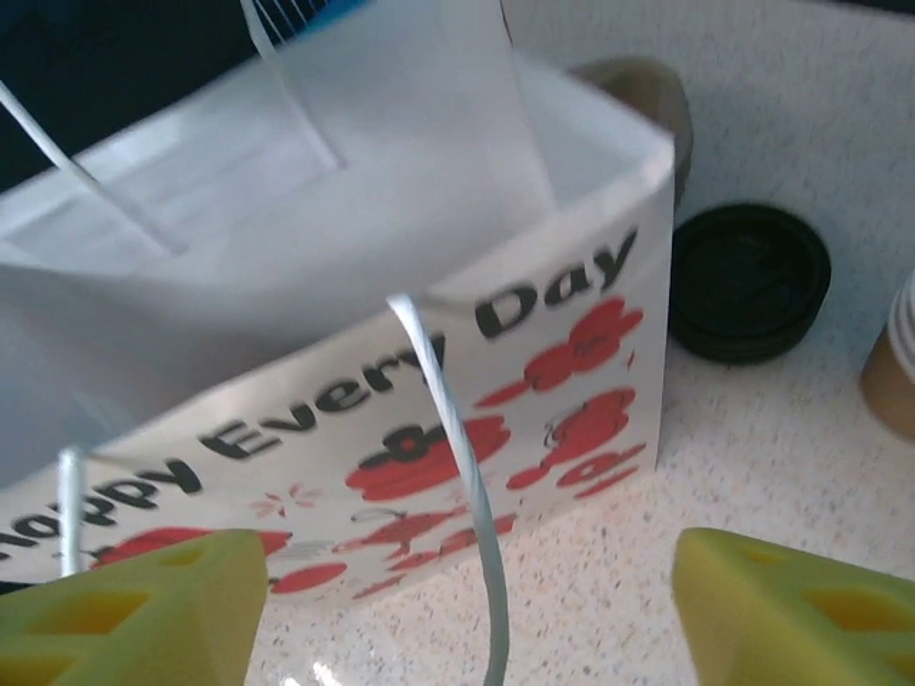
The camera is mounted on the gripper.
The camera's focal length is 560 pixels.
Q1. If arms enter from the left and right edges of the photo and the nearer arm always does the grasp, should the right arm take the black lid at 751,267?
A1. yes

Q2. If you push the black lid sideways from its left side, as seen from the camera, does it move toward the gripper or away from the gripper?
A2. away from the gripper

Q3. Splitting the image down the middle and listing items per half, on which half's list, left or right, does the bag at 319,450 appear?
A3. left

